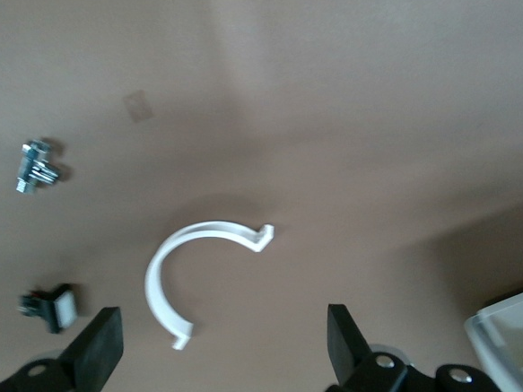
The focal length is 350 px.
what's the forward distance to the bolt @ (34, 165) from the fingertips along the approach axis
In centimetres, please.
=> 21 centimetres.
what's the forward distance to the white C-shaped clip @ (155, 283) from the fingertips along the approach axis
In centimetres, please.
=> 25 centimetres.
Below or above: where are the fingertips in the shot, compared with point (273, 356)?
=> Above.
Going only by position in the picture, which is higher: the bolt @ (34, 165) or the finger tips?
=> The bolt @ (34, 165).
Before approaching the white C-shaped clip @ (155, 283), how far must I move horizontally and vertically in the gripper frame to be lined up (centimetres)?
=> 10 centimetres to the left, then 8 centimetres down.
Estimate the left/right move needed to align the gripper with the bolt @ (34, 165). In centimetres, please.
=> 22 centimetres to the left.
